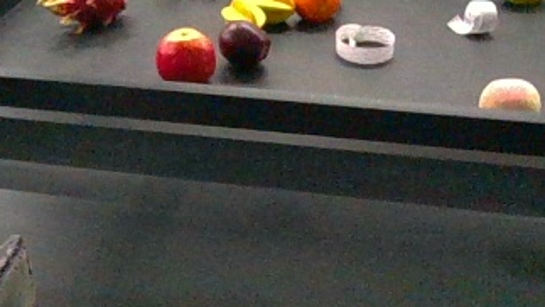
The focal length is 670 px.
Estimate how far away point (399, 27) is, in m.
1.250
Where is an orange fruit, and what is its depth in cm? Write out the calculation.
Location: (316, 0)
Opposite edges: (294, 1), (339, 1)
Size in the image = 339 - 294 = 45 px
Real size: about 8.6 cm
Distance from the camera = focal length * real size / size in the image = 670 * 8.6 / 45 = 128.0 cm
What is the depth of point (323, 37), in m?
1.224
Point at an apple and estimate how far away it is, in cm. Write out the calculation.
Location: (186, 56)
Opposite edges: (156, 54), (215, 54)
Size in the image = 215 - 156 = 59 px
Real size: about 9.5 cm
Distance from the camera = focal length * real size / size in the image = 670 * 9.5 / 59 = 107.9 cm
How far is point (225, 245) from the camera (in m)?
0.748
